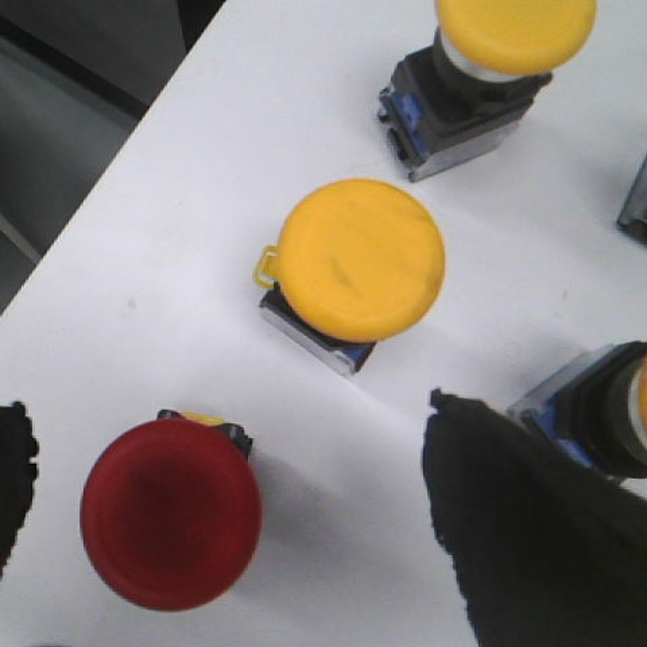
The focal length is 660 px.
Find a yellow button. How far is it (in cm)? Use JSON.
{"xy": [510, 37], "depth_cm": 15.8}
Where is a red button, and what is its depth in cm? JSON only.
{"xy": [170, 508], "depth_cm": 13.9}
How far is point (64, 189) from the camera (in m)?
1.040
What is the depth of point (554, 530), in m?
0.077
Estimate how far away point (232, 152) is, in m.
0.236
